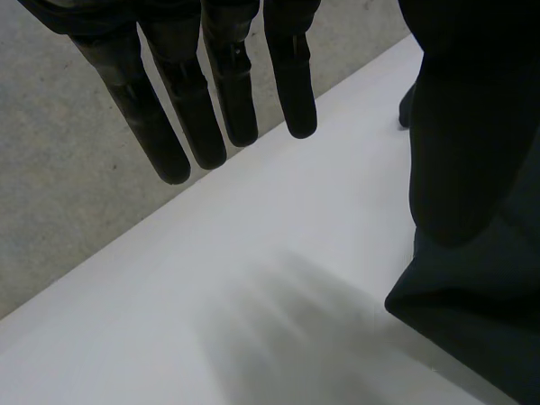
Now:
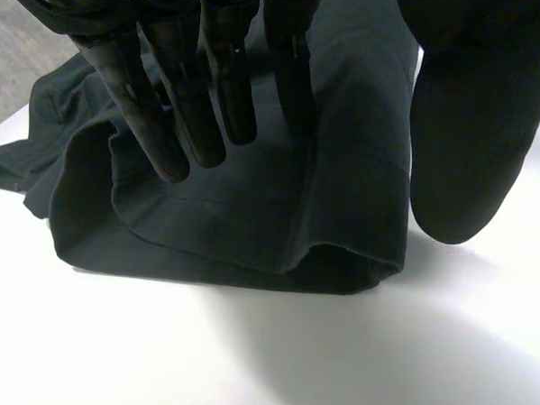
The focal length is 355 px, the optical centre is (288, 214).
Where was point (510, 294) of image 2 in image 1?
out of view
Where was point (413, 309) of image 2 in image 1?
out of view
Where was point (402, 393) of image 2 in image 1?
out of view
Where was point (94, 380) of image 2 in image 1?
out of view
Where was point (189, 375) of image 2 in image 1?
out of view
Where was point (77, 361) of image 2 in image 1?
out of view
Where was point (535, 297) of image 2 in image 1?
out of view
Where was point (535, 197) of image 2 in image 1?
out of view
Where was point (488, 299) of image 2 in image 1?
out of view
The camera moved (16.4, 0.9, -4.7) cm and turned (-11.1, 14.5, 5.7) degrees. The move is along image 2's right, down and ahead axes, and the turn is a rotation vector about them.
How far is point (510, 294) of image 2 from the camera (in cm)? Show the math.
Same point in image 1: out of view, so can't triangulate
Estimated depth ~ 22.5 cm
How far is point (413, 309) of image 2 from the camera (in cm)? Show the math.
Same point in image 1: out of view, so can't triangulate
Estimated depth ~ 23.9 cm
